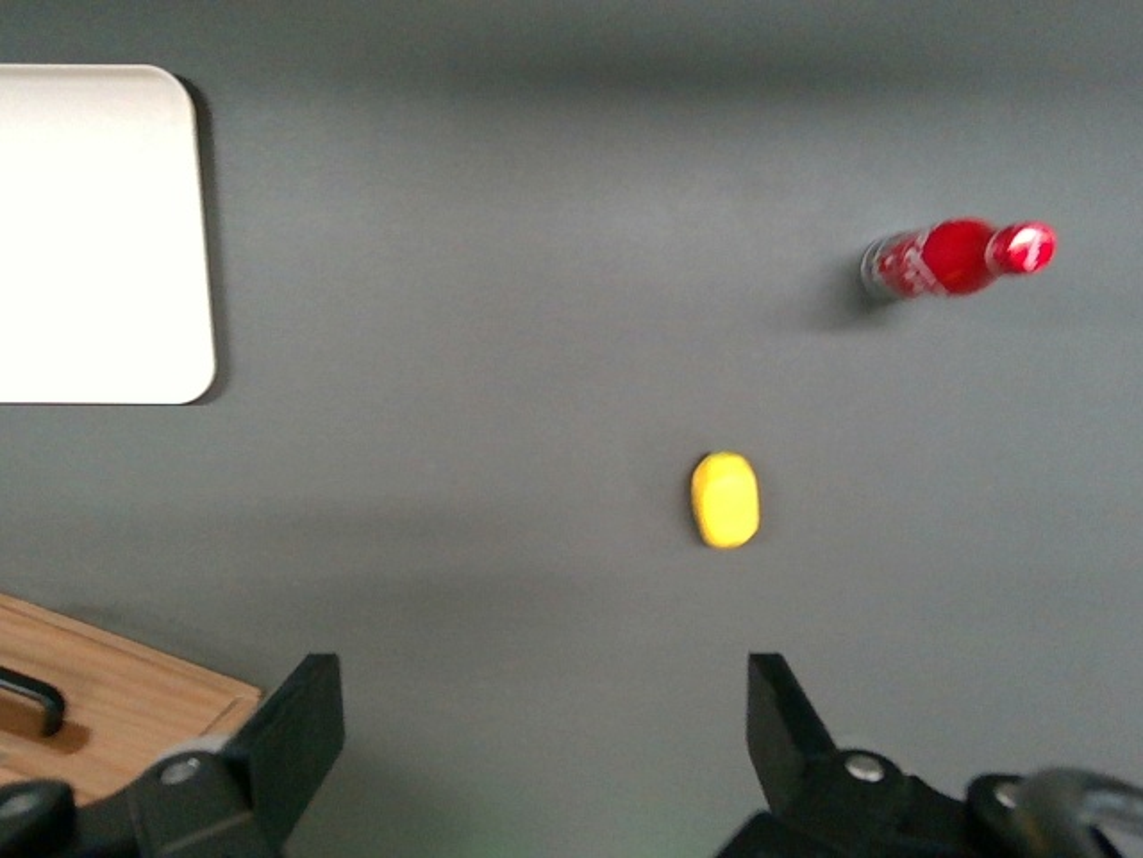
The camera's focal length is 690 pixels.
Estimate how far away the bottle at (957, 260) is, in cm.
44.2
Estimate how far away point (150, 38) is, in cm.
53.2
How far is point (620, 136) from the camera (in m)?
0.543
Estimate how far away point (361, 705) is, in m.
0.625
